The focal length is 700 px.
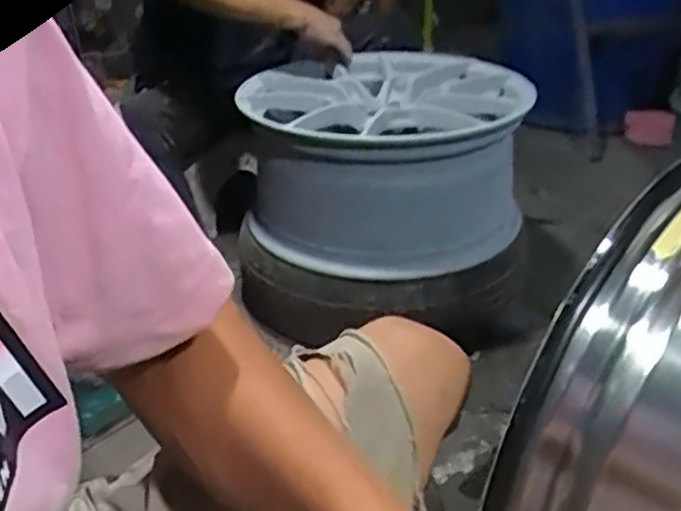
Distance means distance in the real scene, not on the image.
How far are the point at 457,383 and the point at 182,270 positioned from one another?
0.260 m

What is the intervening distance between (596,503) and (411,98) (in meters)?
0.979

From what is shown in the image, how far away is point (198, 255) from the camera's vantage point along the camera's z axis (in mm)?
347

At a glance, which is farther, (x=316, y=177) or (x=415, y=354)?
(x=316, y=177)

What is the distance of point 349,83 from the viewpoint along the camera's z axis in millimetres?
1407

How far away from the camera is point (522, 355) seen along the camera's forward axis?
1183 millimetres

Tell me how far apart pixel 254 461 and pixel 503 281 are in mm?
958

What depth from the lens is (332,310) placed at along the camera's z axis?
1223 mm

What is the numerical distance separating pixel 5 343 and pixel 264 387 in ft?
0.446

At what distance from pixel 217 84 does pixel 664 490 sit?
1.247 meters

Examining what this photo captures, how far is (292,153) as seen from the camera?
1214 millimetres

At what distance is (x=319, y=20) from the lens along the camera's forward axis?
1495 millimetres

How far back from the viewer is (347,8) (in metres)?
1.655

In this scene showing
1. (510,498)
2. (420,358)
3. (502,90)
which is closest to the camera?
(510,498)

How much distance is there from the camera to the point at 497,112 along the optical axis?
4.318ft

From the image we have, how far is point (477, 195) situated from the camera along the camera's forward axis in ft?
4.100

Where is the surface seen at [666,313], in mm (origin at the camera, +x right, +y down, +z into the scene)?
(234, 42, 502)

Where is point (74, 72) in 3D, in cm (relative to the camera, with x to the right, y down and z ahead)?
(-10.9, -7.5, 28.7)

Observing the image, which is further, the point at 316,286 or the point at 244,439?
the point at 316,286

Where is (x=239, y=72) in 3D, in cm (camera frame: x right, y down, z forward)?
(-21.7, -39.2, 149.1)

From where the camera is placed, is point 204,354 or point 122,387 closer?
point 204,354

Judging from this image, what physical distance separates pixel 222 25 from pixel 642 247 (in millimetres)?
1179

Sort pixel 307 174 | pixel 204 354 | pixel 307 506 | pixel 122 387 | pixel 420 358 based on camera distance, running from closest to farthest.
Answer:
pixel 307 506
pixel 204 354
pixel 122 387
pixel 420 358
pixel 307 174
